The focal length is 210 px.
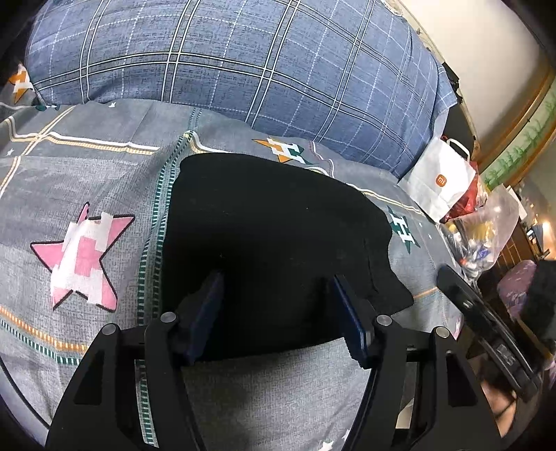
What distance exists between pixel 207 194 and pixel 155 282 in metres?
0.07

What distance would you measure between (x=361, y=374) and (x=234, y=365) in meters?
0.12

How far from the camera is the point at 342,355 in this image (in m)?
0.16

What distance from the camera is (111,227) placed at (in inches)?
4.90

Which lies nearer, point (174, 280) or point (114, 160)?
point (174, 280)

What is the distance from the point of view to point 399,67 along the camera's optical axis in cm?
33.8

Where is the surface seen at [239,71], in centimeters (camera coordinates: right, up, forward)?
(-5.6, 24.5, 26.9)

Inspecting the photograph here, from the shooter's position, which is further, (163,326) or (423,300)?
(423,300)

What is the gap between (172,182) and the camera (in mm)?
173

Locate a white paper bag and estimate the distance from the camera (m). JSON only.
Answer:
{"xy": [439, 180], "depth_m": 0.461}

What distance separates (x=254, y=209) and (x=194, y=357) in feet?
0.36

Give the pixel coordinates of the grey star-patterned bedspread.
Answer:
[87,180]

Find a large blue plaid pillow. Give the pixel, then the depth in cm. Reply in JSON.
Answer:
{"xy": [243, 58], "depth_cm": 25.6}

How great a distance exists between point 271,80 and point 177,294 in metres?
0.34

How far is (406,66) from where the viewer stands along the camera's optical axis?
0.34m

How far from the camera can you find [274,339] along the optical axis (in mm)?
110

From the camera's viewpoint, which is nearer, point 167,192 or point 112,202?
point 112,202

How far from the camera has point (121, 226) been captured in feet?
0.42

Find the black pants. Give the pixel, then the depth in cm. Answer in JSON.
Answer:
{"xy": [271, 236], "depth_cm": 14.7}

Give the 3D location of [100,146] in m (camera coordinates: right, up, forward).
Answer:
(-0.182, 0.084, 0.155)

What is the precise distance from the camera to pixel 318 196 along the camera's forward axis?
0.629 ft
